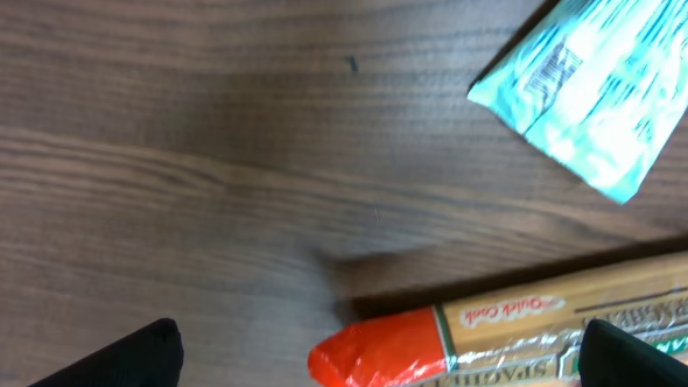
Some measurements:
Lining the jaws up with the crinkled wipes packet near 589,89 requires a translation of 9.0 cm to the right and 4.8 cm up.
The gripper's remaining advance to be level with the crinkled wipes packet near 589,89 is 9.1 cm.
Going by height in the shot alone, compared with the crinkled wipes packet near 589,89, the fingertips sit lower.
